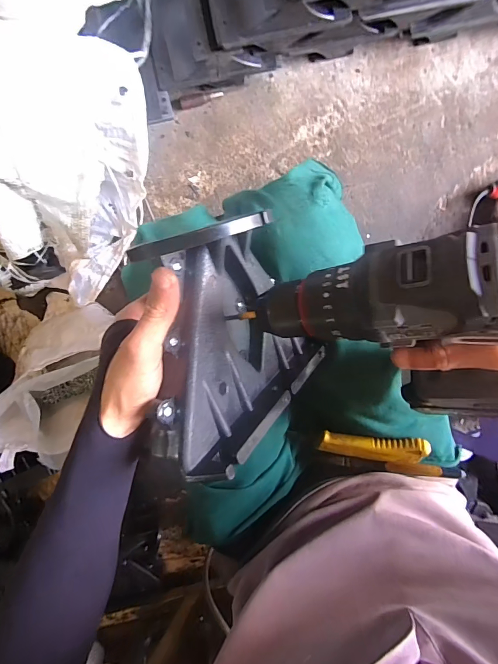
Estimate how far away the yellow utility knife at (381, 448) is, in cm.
42.6
